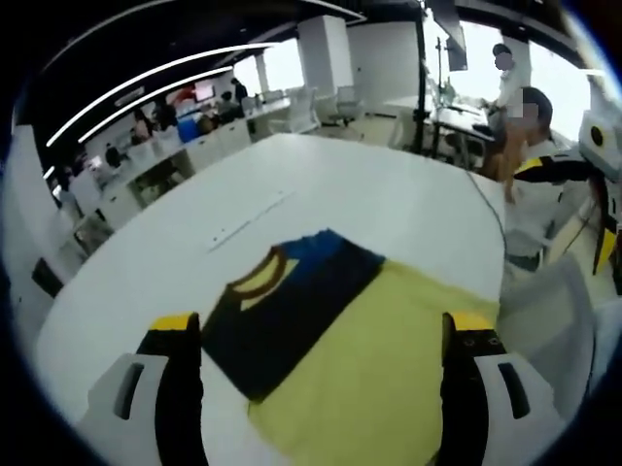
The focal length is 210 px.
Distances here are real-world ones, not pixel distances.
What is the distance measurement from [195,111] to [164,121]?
2.42 metres

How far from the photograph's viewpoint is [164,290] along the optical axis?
0.36 m

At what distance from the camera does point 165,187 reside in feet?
7.86

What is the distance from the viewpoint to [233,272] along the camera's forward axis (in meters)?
0.39

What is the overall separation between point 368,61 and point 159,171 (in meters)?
4.71

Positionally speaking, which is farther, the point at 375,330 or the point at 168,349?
the point at 375,330

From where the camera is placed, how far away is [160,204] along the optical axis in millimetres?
701

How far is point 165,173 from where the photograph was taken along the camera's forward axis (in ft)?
7.54

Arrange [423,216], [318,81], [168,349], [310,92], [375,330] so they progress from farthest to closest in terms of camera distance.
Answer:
[318,81] > [310,92] > [423,216] > [375,330] > [168,349]

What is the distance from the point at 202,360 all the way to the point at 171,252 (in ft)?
1.09

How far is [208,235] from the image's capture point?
0.49 m

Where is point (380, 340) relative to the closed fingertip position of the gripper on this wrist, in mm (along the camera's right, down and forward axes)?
(89, 110, 130)

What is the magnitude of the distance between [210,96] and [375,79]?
391.5 cm

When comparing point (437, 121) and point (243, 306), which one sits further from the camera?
point (437, 121)

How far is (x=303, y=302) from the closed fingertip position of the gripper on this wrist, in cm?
20.7

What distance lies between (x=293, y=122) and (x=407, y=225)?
81.81 inches

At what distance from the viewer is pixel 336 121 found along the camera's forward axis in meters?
3.65

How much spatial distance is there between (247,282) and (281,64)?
5937 millimetres

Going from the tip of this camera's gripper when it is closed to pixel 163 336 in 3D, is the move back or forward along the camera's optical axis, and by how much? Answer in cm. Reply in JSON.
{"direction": "back", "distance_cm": 6.0}

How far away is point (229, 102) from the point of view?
3.30m

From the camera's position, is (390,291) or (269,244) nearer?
(390,291)

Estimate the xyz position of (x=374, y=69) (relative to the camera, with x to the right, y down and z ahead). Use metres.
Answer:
(1.249, -3.601, 3.540)

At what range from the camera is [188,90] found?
4.05 meters

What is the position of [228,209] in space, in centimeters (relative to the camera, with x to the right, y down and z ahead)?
(-26.8, -5.5, 56.7)

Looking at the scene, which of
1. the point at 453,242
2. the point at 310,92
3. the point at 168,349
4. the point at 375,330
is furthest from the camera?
the point at 310,92

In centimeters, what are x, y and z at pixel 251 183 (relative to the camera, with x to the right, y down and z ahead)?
(-23.8, -15.6, 67.9)

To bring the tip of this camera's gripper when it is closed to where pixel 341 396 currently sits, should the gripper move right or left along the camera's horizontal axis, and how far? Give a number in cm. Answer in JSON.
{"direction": "right", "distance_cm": 3.1}
